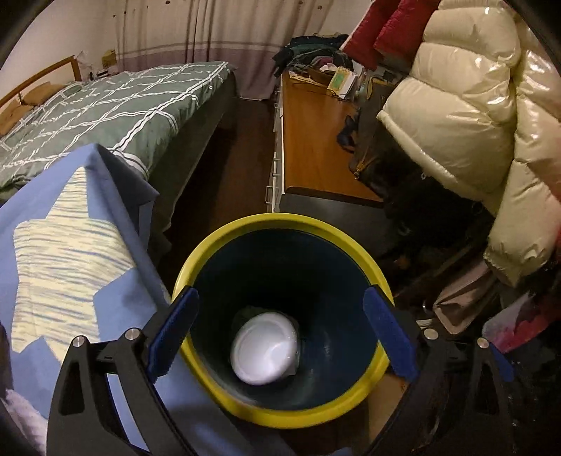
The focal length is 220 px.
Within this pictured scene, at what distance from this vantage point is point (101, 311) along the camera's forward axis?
116 mm

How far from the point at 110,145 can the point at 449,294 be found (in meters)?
0.917

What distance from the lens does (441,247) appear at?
0.337 m

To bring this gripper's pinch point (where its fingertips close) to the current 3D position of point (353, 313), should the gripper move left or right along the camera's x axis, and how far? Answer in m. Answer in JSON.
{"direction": "right", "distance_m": 0.099}

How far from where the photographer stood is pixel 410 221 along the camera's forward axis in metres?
0.336

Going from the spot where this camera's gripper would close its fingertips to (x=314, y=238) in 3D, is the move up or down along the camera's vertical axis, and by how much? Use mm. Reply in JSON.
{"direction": "up", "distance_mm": 26}

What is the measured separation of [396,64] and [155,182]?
788mm

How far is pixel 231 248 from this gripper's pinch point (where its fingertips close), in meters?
0.135

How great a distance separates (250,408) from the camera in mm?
131

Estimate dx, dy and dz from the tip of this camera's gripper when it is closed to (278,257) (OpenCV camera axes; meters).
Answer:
(0.000, 0.003, 0.180)

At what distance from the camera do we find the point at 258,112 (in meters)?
2.209

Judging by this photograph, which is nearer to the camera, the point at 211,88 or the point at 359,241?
the point at 359,241

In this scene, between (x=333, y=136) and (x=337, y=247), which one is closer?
(x=337, y=247)

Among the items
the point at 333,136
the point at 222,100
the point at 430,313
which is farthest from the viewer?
the point at 222,100

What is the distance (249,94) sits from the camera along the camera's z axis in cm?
230.4

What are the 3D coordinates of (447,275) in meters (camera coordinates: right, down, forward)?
(0.324, 0.083, 0.315)

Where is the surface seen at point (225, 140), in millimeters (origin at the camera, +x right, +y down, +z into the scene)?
(-469, -803, 1739)

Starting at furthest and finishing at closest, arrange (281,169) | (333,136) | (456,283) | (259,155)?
(259,155), (333,136), (281,169), (456,283)

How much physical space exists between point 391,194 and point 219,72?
1542 millimetres

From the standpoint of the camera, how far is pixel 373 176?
530 millimetres

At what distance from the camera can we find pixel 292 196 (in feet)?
1.727

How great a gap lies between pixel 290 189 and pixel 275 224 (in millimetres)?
270

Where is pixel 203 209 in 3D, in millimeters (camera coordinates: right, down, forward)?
(-450, -134, 1231)

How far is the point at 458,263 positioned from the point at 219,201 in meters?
1.246

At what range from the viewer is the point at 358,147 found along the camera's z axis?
580mm

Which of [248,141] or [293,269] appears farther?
[248,141]

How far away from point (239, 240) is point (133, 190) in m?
0.220
